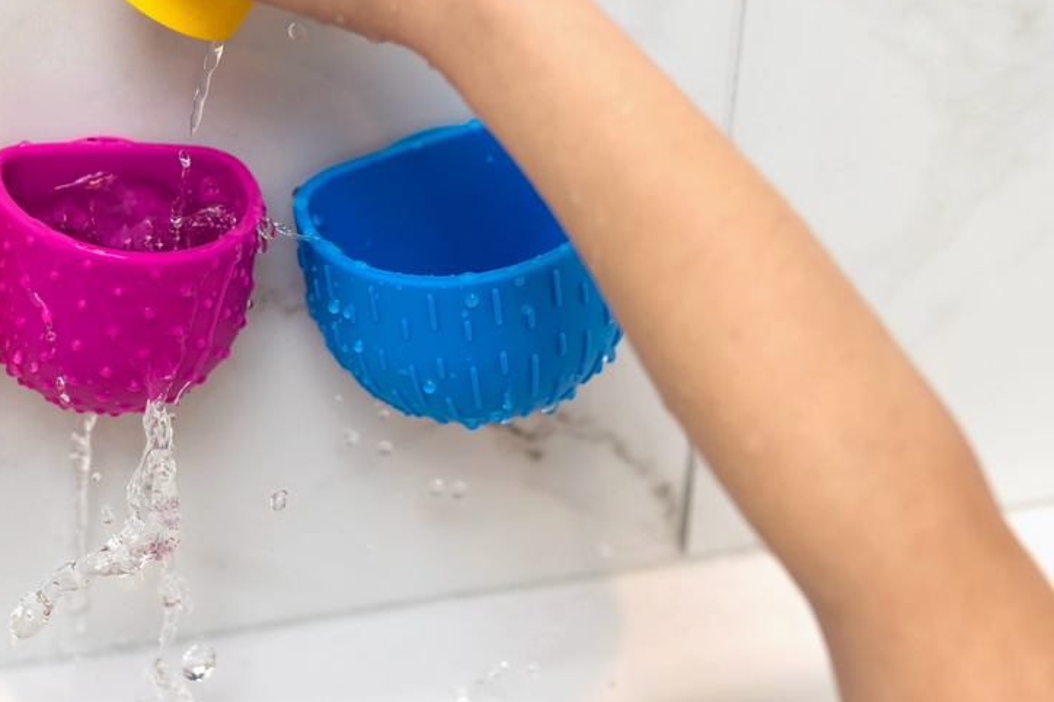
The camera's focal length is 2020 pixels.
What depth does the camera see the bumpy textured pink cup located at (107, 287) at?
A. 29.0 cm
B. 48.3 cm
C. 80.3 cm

B

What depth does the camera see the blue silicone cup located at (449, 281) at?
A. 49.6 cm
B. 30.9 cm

A

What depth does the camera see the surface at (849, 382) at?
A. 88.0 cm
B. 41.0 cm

B

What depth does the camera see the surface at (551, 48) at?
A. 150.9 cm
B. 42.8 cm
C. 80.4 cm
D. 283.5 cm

B

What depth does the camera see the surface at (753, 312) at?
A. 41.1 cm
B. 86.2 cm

A

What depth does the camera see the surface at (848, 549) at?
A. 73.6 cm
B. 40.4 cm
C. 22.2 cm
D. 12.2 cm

B

